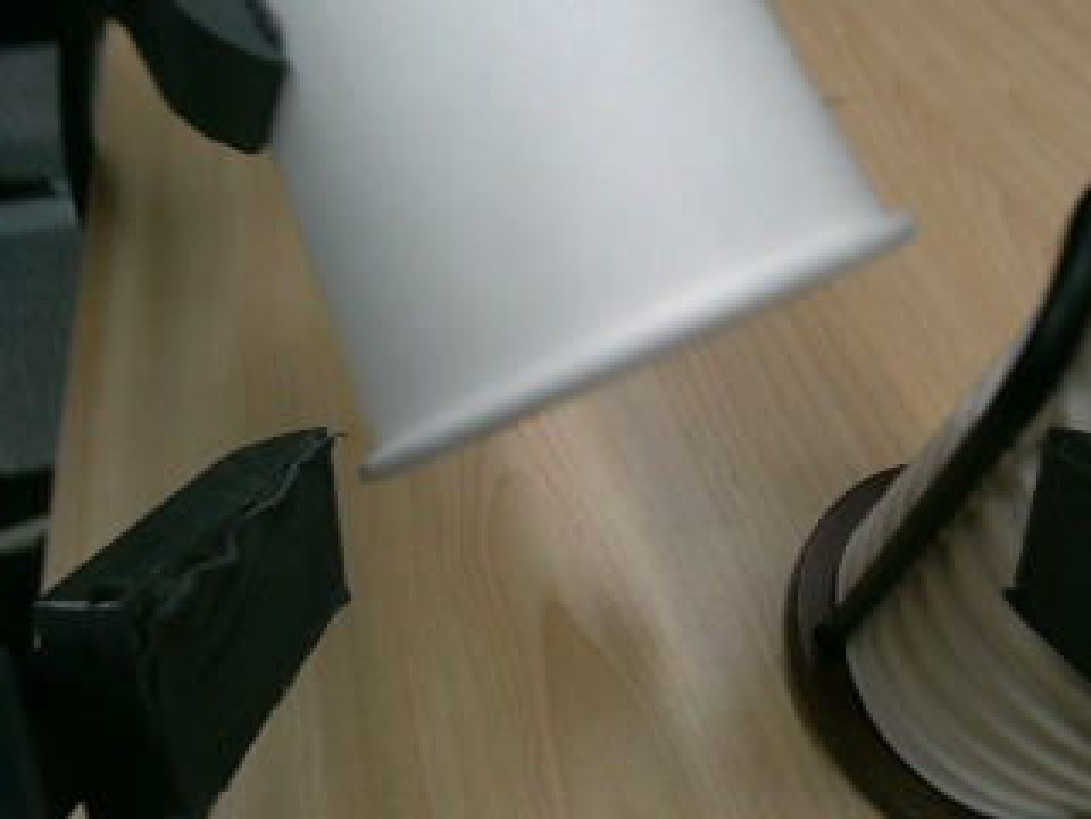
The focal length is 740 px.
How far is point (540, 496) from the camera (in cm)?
22.0
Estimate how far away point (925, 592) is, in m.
0.143
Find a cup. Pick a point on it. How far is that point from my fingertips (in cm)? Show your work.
Where the fingertips would meet: at (671, 452), depth: about 11.2 cm
Cup: at (574, 206), depth: about 7.6 cm
Forward = object depth - fingertip depth = 7.6 - 11.2 = -3.6 cm
Right of the fingertips: about -1.3 cm
Down from the fingertips: about -2.7 cm
Total distance = sqrt(forward^2 + right^2 + down^2) = sqrt((-3.6)^2 + (-1.3)^2 + (-2.7)^2) = 4.7 cm
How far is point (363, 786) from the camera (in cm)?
17.2
